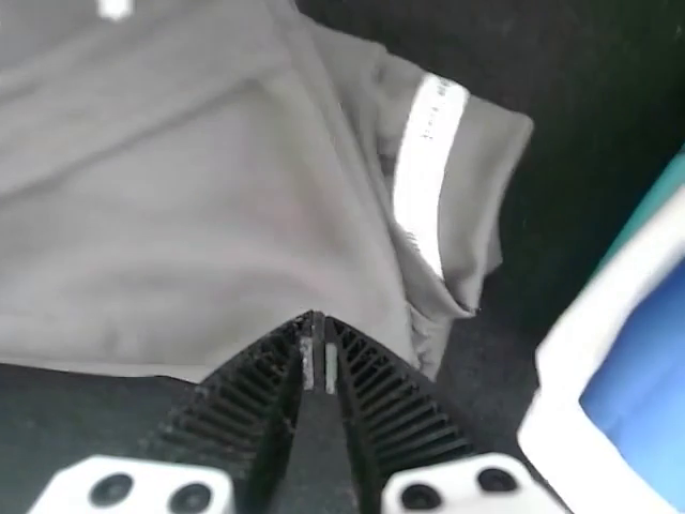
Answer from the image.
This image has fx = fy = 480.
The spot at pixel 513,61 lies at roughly 6 inches from the camera.
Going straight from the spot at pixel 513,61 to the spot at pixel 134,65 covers 5 inches.
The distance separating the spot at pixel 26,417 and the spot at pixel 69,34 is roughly 6 inches.
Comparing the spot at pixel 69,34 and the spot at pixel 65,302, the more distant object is the spot at pixel 65,302.
